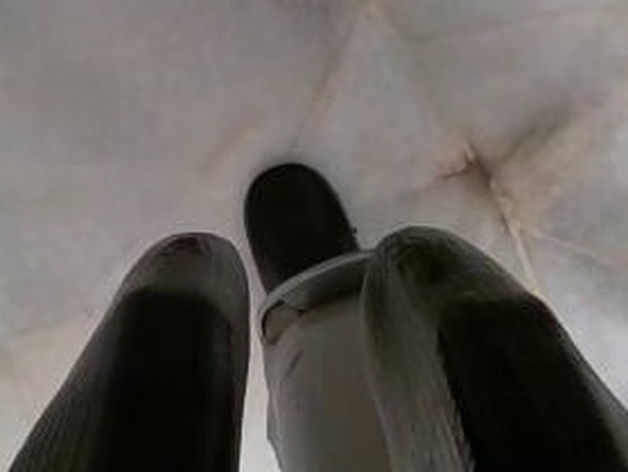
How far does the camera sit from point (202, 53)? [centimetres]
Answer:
65.6 centimetres.
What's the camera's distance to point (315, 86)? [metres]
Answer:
0.660 metres.
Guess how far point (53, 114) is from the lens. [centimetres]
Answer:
65.6 centimetres.
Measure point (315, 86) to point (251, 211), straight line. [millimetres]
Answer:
100 millimetres.
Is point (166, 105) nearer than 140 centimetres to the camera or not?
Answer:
Yes.
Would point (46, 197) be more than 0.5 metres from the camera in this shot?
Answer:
Yes.
